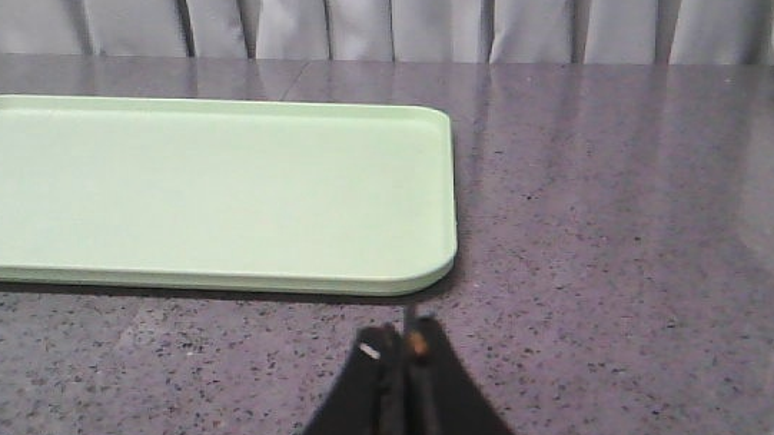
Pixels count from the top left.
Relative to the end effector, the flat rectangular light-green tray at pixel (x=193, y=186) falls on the left.
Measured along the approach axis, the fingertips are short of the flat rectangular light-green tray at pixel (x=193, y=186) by 29.4 centimetres.
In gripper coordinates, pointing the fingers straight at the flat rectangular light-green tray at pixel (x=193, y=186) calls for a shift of 12.0 centimetres to the left and 7.7 centimetres down.
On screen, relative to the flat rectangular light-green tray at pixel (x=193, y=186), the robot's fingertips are lower.
